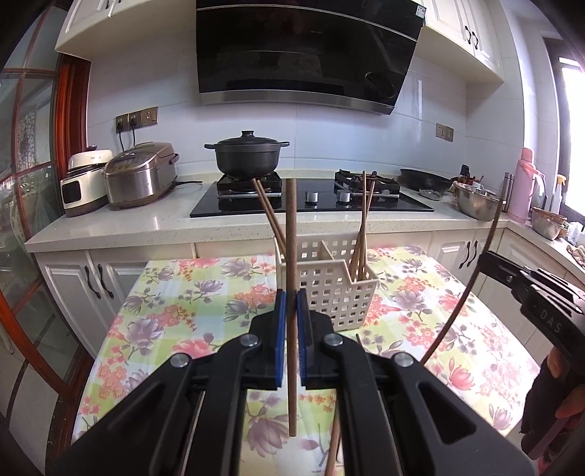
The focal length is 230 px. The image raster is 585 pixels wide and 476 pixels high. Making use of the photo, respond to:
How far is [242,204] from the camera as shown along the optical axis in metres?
0.644

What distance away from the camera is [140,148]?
2.096 feet

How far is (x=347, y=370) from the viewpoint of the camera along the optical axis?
61 millimetres

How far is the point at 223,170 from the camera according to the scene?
709 millimetres

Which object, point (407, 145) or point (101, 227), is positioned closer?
point (101, 227)

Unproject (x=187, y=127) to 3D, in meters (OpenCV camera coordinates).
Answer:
(-0.493, -0.534, 0.888)

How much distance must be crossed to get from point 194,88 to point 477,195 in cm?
128.9

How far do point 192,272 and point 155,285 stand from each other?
9.8cm

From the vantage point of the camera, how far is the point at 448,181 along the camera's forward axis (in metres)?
0.933

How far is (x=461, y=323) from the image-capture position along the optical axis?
13.45 inches

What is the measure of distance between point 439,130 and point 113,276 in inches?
70.02

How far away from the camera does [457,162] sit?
46.90 inches

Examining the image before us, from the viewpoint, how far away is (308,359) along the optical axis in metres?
0.071

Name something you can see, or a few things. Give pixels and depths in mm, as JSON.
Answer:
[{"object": "white slotted utensil basket", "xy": [343, 296], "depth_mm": 315}, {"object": "table", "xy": [175, 315], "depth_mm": 370}, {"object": "kitchen counter", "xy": [127, 223], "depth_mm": 527}]

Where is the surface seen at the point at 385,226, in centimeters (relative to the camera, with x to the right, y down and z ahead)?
(26.0, -3.9, 58.8)

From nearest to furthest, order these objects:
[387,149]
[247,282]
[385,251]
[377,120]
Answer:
[247,282] → [385,251] → [377,120] → [387,149]

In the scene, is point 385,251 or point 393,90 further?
point 393,90

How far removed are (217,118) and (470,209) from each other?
3.795 ft
